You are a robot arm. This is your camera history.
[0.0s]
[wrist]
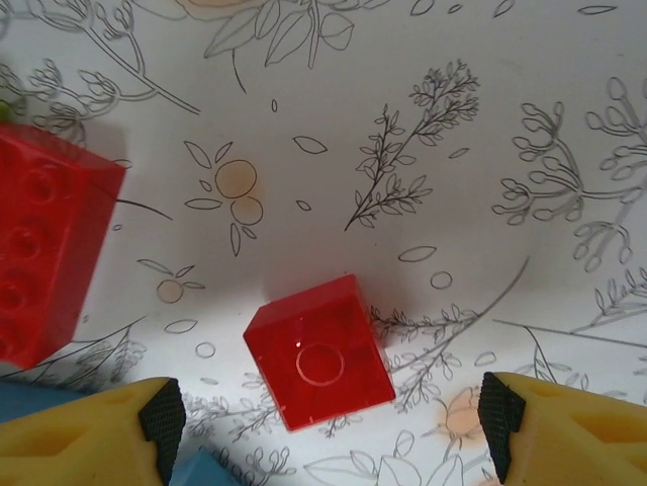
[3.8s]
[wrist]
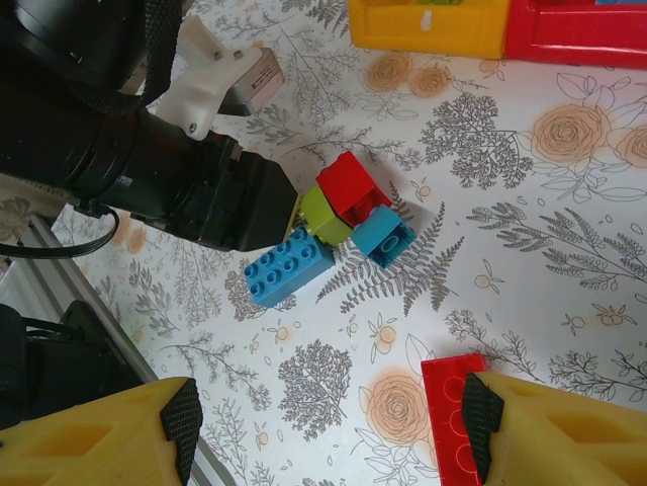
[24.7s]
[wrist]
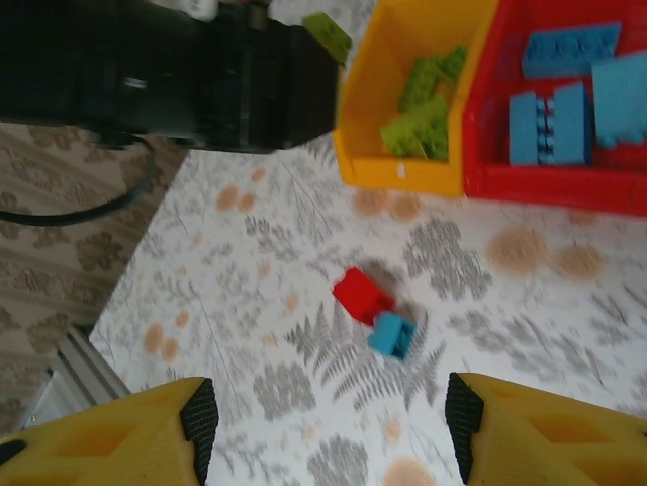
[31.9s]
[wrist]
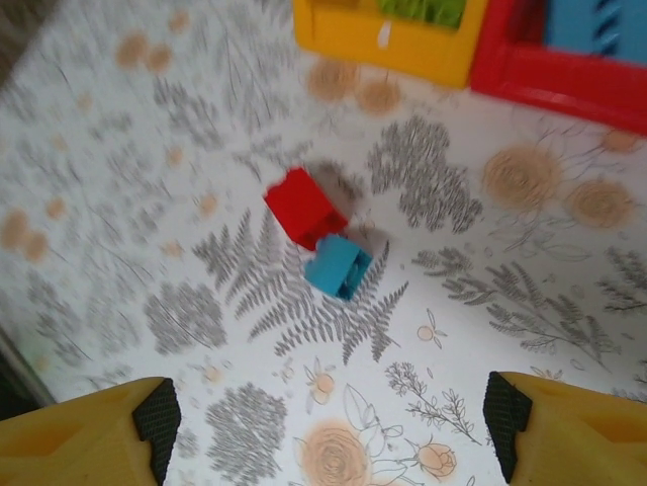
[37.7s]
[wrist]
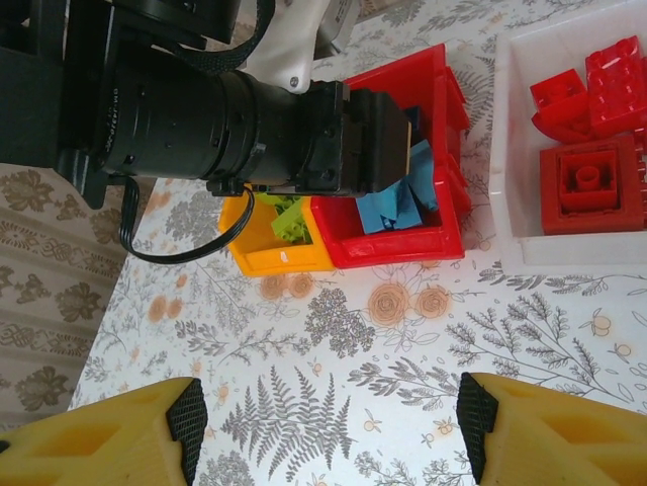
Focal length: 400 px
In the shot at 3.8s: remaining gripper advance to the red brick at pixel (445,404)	3.1 inches
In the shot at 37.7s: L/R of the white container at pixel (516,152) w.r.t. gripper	right
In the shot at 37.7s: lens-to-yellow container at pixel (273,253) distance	15.9 inches
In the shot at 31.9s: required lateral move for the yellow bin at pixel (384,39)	right
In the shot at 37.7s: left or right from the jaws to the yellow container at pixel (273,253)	left
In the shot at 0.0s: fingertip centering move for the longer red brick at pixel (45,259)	left: 3.0 inches, then up: 0.9 inches
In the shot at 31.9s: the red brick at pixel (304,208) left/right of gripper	left
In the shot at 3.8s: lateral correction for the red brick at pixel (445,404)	right: 2.4 inches
